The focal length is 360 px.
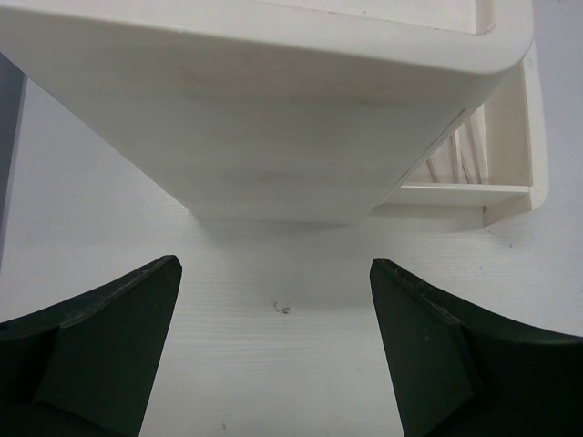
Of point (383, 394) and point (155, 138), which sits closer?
point (155, 138)

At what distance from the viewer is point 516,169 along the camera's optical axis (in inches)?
12.16

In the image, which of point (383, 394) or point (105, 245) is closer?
point (383, 394)

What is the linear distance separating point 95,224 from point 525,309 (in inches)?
16.94

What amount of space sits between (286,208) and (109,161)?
20.9cm

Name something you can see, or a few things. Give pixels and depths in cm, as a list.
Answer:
- cabinet (274, 109): 13.7 cm
- desk (274, 383): 32.5 cm

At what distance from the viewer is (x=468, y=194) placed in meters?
0.298

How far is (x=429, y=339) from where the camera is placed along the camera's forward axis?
89mm

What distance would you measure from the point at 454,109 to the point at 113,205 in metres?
0.334

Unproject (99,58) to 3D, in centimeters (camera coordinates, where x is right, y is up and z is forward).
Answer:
(-6.0, 5.3, 11.2)

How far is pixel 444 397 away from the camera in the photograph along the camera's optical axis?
3.16 inches

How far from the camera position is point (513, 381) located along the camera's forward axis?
0.056 metres

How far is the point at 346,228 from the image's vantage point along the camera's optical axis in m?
0.354

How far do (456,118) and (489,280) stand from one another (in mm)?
259

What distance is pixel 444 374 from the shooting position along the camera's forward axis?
0.081 m

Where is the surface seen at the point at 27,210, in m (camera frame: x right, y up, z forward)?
(-0.268, 0.014, 0.363)

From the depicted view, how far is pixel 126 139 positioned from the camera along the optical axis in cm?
17.4

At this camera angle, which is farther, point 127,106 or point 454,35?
point 127,106
